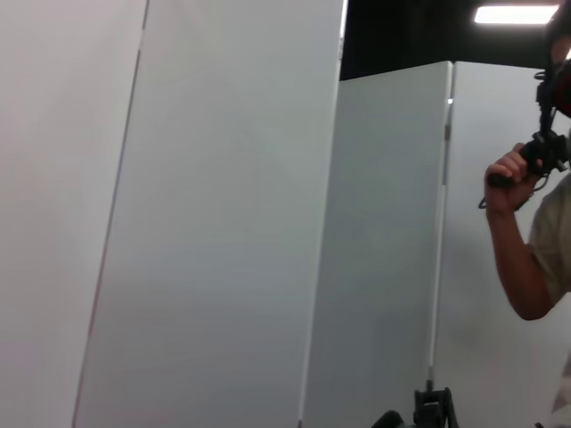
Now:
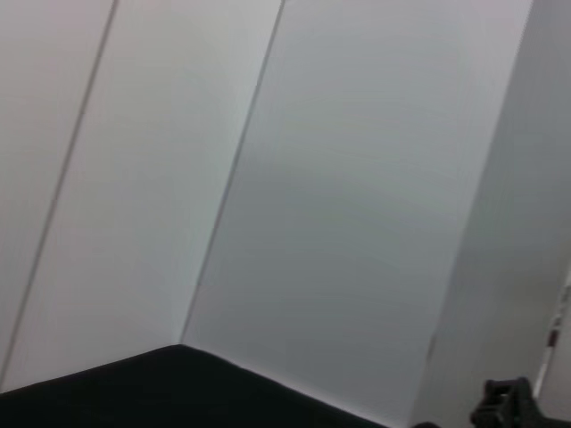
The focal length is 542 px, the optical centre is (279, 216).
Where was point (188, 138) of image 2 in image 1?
[38, 290]
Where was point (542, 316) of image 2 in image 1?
[416, 369]
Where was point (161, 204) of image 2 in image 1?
[17, 359]
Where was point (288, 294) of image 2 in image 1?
[165, 412]
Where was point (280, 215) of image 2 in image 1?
[147, 337]
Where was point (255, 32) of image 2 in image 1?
[95, 178]
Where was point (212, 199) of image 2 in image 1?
[77, 336]
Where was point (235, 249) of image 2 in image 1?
[108, 378]
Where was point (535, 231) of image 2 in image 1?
[395, 292]
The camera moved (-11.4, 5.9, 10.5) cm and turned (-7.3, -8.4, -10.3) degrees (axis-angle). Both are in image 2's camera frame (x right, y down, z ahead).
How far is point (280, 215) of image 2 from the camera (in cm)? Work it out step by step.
Same point in image 1: (147, 337)
Lens distortion: small
With the camera's turn undone = (147, 337) rotated by (7.3, 8.4, 10.3) degrees = (218, 247)
Shift in x = 218 - 280 = -62 px
Pixels from centre = 218 - 279 = -61 px
Depth = (focal length × move right - pixels from centre × move ahead) / shift = (542 × (-11.4) - (-61) × 10.5) / (-62) = (-6178.8 - (-640.5)) / (-62) = -5538.3 / (-62) = 89.3 cm
